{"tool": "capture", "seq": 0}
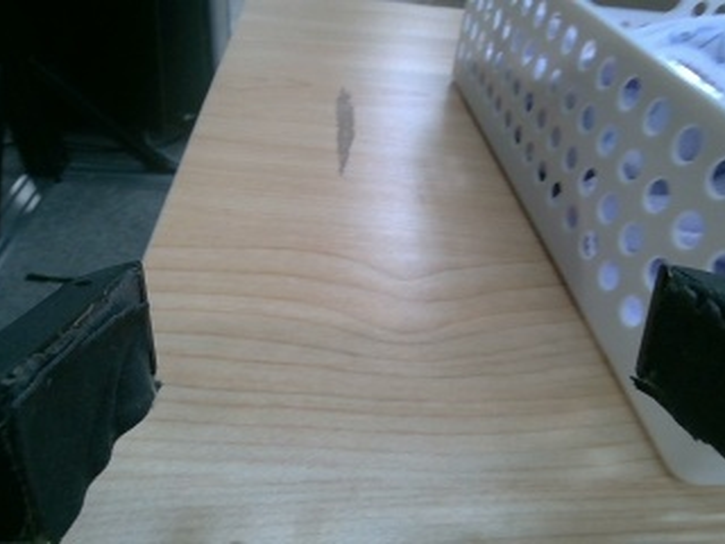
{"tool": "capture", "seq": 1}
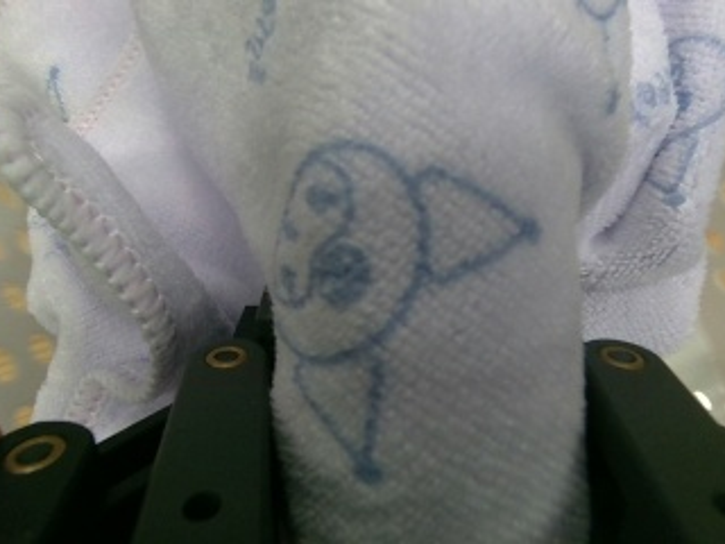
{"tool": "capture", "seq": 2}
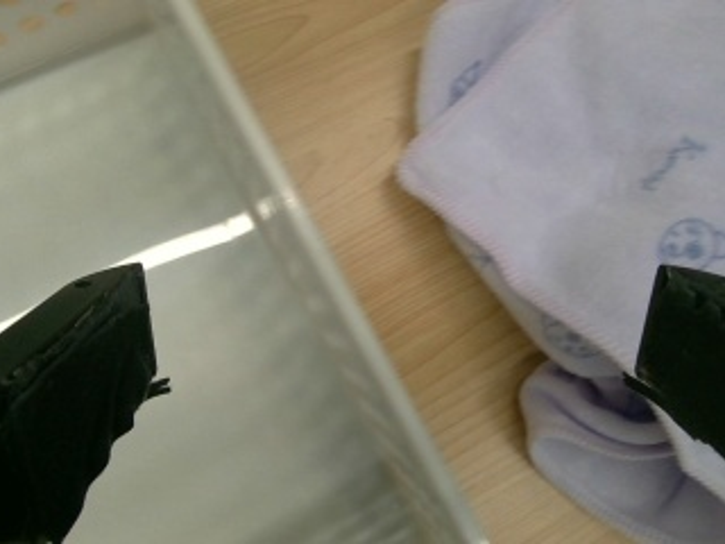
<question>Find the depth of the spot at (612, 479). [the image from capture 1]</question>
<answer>6.6 cm</answer>
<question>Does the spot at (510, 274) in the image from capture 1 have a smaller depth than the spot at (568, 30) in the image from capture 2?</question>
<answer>yes</answer>
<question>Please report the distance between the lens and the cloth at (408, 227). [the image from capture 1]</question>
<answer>6.0 cm</answer>
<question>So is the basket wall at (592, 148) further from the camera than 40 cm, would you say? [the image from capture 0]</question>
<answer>no</answer>
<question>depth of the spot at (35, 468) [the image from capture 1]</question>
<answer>5.9 cm</answer>
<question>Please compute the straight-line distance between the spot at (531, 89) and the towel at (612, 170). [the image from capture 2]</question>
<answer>5.0 cm</answer>
